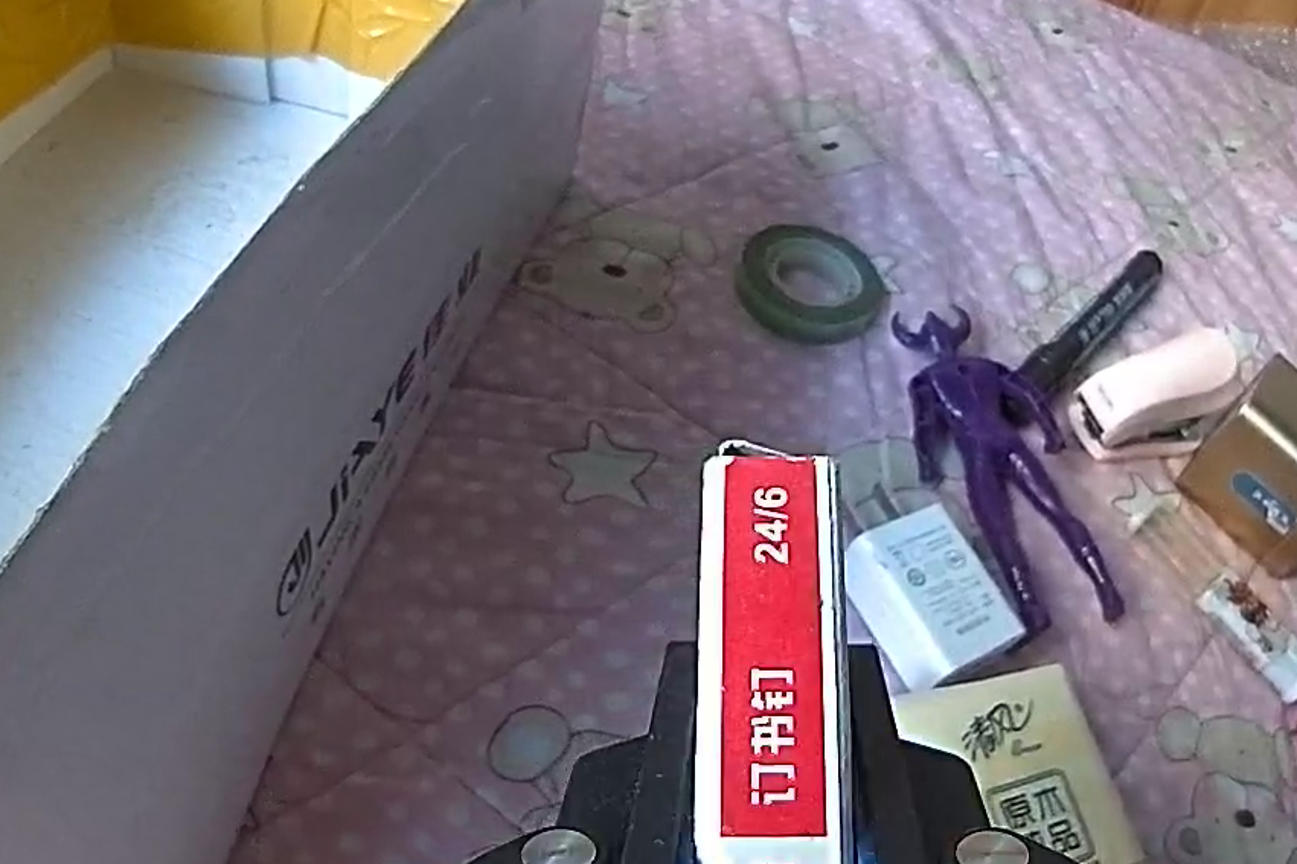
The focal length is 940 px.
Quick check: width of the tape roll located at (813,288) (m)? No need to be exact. 0.05m
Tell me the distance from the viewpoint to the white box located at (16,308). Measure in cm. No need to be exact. 23cm
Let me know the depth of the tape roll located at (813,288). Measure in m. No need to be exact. 0.31m
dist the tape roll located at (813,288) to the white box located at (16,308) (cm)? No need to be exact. 26cm
